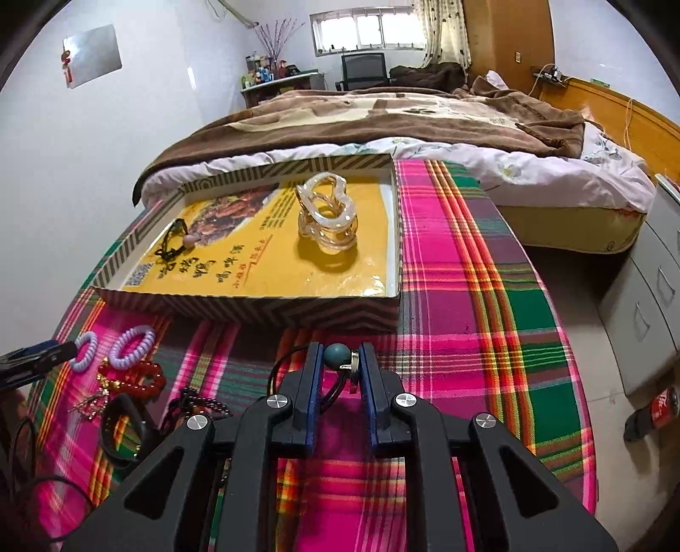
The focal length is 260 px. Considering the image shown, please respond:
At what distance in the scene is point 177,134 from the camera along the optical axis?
1.37 meters

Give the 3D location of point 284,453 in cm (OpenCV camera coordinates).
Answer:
(-1.5, 4.8, 6.2)

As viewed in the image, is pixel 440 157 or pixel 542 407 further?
pixel 440 157

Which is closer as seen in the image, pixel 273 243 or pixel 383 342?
pixel 383 342

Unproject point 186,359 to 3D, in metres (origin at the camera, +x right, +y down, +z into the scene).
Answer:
(-0.113, 0.056, 0.167)

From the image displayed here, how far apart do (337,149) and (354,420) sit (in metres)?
0.60

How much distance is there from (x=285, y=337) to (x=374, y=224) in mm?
135

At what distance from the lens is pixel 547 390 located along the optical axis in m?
0.11

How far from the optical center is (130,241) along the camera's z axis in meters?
0.26

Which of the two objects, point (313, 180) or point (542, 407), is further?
point (313, 180)

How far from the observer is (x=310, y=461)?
0.371 feet

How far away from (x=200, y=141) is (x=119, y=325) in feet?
2.74

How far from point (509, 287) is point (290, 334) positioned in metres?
0.17

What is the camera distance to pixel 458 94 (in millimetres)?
1358

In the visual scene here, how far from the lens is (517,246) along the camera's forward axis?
20.0 centimetres

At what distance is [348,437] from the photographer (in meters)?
0.12

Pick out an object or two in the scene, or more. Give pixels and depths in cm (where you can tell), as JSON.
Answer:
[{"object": "striped box tray", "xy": [255, 308], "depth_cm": 15.9}, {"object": "teal bead", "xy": [336, 356], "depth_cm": 11.8}, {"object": "black band", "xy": [123, 429]}, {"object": "dark bead string", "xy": [199, 402]}]

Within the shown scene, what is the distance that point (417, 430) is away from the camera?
6.2cm
